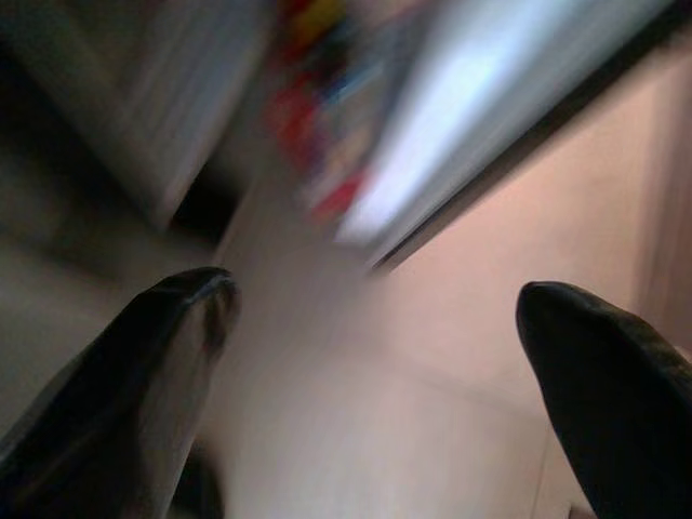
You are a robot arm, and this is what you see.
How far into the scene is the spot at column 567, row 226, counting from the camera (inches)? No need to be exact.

33 inches

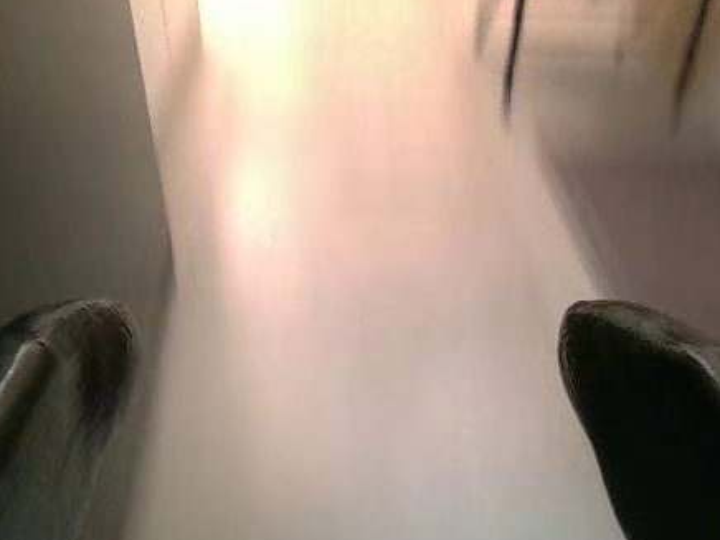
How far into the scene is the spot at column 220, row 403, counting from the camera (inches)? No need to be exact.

36 inches

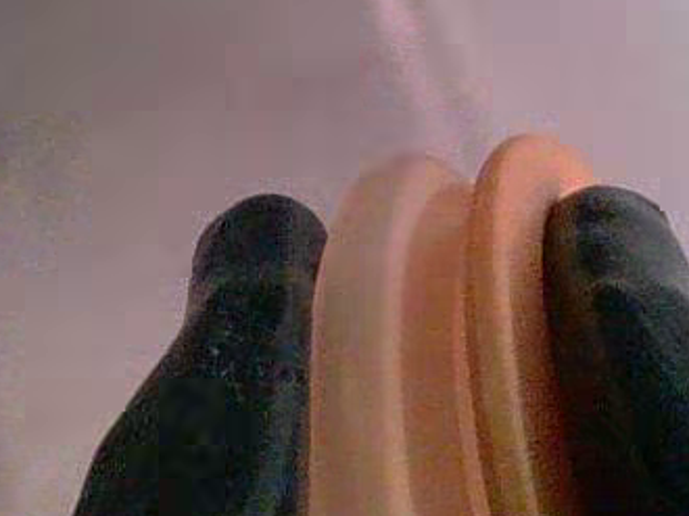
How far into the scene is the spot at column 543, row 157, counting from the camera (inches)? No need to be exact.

4 inches

